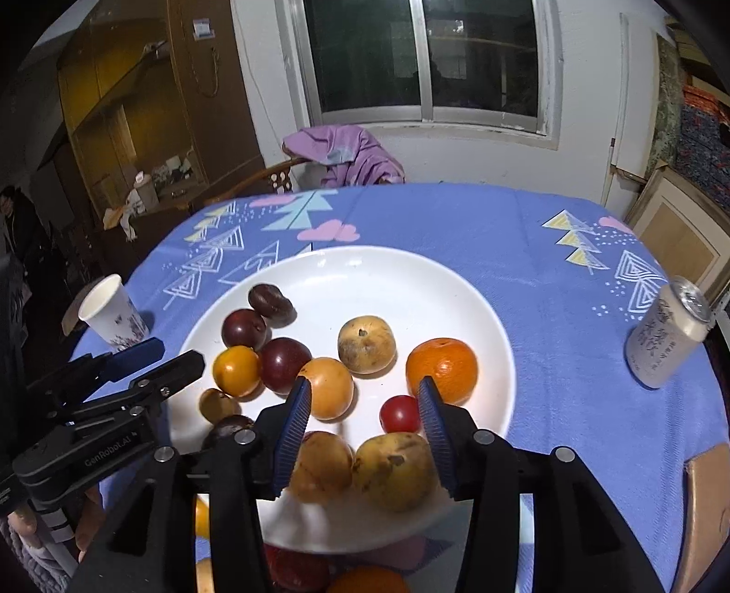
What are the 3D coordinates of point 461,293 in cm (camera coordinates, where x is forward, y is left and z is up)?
(22.2, -7.8, 0.3)

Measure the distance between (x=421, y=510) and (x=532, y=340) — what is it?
17.0 centimetres

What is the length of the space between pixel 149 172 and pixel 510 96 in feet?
6.635

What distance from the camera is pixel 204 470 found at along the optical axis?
0.202 ft

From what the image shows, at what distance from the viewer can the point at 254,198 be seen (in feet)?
1.694

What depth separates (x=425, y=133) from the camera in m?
1.052

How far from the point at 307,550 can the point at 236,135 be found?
1.387 meters

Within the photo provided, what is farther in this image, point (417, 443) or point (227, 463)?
point (417, 443)

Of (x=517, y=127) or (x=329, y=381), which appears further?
(x=517, y=127)

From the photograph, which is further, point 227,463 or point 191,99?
point 191,99

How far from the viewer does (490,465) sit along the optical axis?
60 mm

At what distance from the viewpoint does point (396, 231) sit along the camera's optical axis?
1.169ft

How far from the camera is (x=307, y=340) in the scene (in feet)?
0.777

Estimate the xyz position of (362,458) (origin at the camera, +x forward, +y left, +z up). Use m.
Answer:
(0.124, 0.001, -0.079)

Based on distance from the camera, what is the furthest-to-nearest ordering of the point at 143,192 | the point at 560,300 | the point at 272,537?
the point at 143,192
the point at 560,300
the point at 272,537

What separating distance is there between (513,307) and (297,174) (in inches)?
49.88

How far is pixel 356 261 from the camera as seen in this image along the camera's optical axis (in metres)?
0.277

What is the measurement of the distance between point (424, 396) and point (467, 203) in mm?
360

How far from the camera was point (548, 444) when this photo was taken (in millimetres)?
147

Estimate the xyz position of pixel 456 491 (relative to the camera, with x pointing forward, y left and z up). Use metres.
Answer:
(0.061, -0.025, -0.052)

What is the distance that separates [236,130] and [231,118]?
0.066 meters

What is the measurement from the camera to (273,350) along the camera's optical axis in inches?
7.26

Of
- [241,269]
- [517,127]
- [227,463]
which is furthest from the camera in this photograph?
[517,127]
